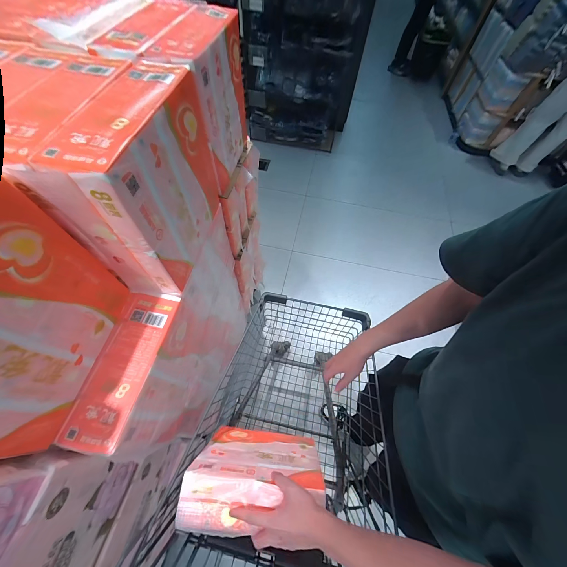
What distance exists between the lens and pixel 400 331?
0.490 metres

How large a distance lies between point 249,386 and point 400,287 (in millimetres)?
1277

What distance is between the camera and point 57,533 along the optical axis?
0.395 metres

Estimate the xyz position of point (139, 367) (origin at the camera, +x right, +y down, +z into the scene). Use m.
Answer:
(-0.257, 0.151, 0.436)

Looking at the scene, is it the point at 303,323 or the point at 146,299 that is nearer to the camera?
the point at 146,299

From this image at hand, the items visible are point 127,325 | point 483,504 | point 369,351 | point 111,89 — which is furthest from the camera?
point 369,351

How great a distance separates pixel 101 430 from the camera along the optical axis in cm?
39.0

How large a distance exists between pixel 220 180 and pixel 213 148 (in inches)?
3.21

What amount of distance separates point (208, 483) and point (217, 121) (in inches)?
29.48

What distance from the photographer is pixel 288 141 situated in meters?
2.387

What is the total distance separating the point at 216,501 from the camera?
0.473 metres

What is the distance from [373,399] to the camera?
64.1 cm

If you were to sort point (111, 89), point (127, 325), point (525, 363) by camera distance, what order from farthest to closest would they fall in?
1. point (127, 325)
2. point (111, 89)
3. point (525, 363)

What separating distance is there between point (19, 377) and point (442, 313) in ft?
2.103

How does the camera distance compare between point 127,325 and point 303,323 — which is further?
point 303,323

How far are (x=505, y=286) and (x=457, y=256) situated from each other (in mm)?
93

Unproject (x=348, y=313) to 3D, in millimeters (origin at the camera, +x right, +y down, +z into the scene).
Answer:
(216, 100, 810)

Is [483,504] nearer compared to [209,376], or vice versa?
[483,504]

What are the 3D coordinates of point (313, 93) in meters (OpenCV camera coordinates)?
(0.253, -1.623, 2.082)

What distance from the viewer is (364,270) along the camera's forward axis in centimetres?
174.0

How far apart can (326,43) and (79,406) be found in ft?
7.503

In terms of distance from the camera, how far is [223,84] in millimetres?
526

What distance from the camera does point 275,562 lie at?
0.496 metres
